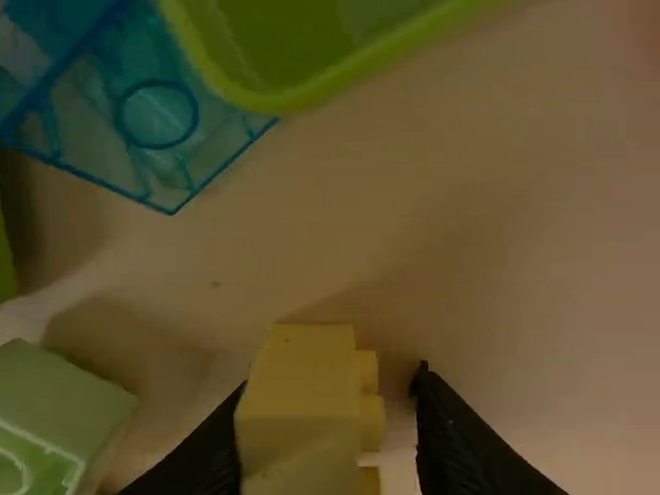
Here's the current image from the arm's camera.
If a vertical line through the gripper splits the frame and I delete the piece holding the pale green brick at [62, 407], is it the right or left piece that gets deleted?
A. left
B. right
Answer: A
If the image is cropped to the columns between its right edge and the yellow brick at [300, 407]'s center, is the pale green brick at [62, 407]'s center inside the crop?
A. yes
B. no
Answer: B
